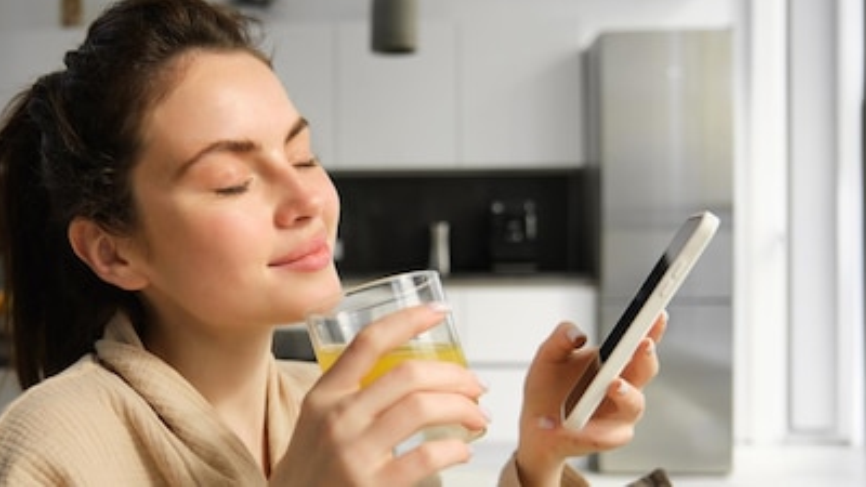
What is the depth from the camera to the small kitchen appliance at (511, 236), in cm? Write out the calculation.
Edges: (514, 202), (514, 273)
Actual span parallel to the image plane ~ 36.4 cm
Apparent span = 273 - 202 = 71 px
Focal length ~ 1100 px
Distance = focal length * actual span / apparent span = 1100 * 36.4 / 71 = 563.9 cm
